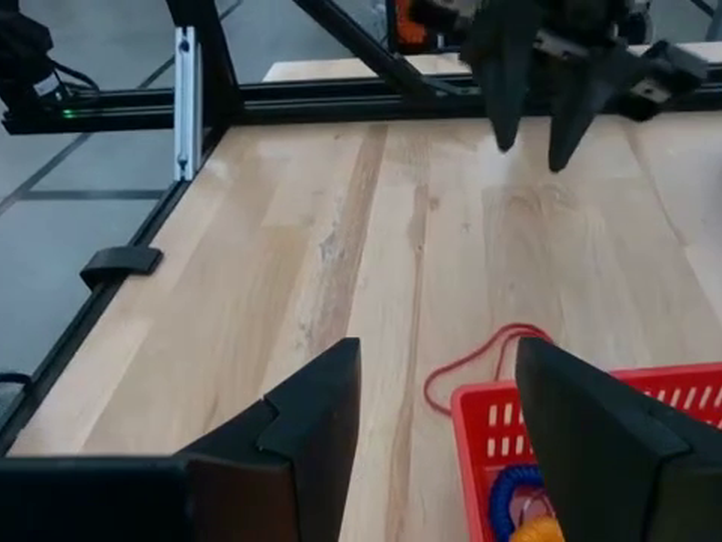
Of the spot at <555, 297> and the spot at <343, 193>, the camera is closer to the spot at <555, 297>.
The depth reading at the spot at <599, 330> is 29.7 cm.
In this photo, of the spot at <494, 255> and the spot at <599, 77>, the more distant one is the spot at <494, 255>.
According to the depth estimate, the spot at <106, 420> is 29.8 cm from the camera.
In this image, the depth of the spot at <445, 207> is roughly 40.8 cm.
